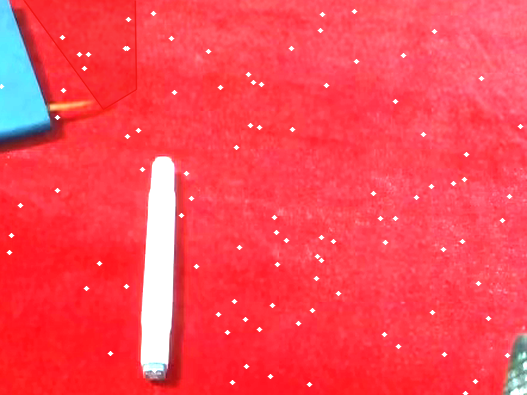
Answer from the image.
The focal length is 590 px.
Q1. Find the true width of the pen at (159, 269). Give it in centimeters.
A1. 1.9 centimeters

